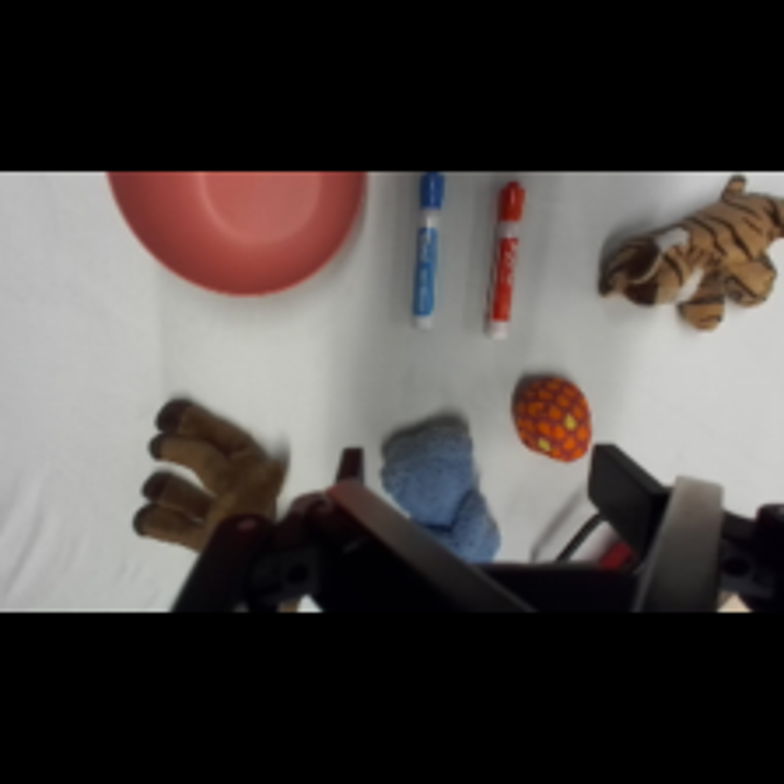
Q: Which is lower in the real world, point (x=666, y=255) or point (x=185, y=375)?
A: It's point (x=185, y=375).
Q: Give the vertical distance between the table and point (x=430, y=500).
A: Its height is 0.055m.
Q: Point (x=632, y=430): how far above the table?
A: It's 0.000m up.
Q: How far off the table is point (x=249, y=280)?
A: Its height is 0.035m.
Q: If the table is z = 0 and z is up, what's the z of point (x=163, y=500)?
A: Its height is 0.025m.
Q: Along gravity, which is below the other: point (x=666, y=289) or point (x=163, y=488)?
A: It's point (x=163, y=488).
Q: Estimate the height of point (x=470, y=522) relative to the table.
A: Its height is 0.060m.
